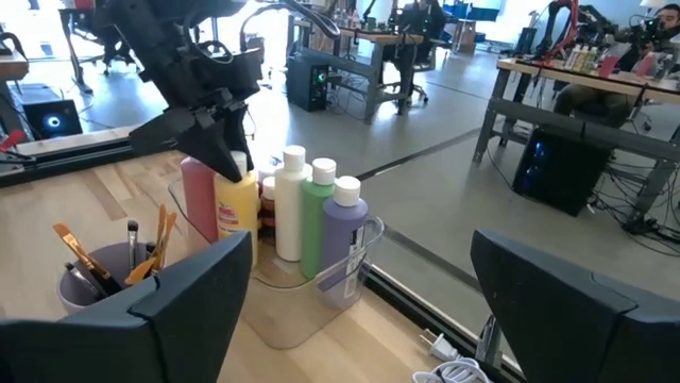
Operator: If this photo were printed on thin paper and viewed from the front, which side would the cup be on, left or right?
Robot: left
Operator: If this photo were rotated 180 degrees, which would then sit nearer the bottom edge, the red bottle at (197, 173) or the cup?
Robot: the red bottle
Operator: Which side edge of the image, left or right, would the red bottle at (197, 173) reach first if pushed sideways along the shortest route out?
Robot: left
